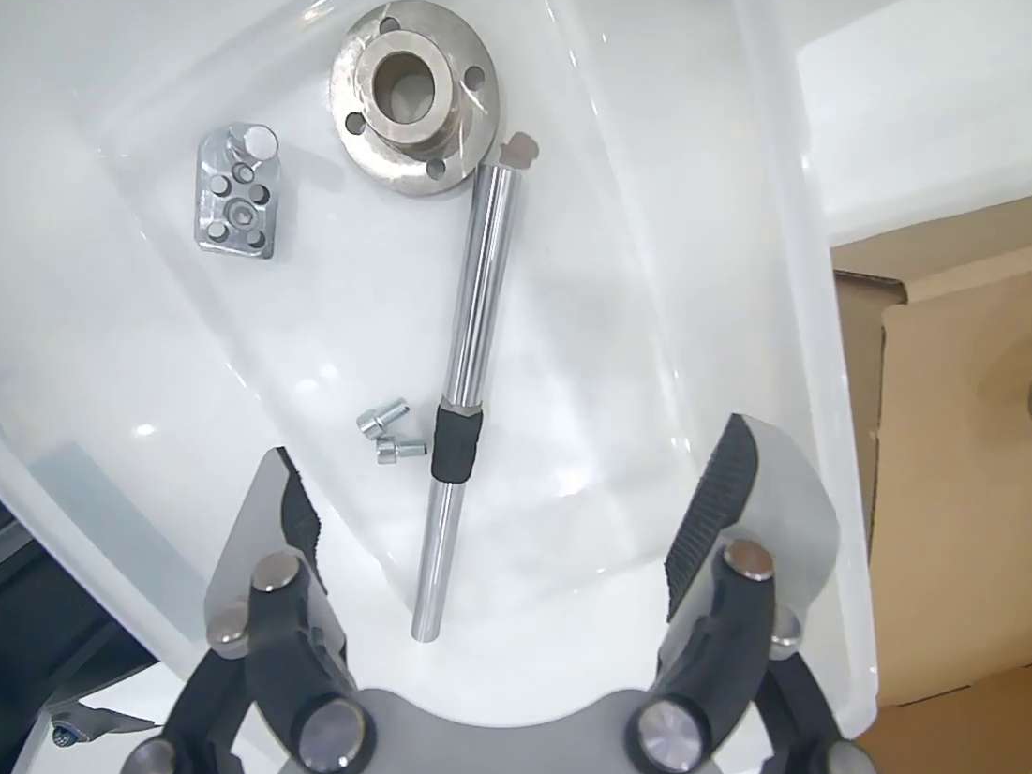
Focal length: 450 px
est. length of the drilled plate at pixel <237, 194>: 5 centimetres
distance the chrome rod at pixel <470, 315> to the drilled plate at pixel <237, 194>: 10 centimetres
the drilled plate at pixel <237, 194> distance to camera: 16 centimetres
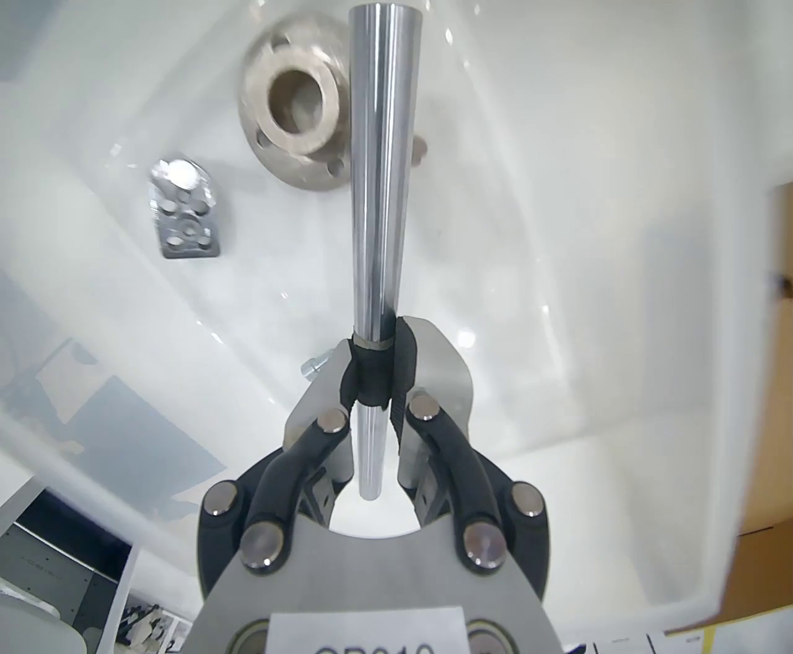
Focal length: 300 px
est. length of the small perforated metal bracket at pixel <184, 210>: 4 centimetres
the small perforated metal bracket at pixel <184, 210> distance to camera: 13 centimetres
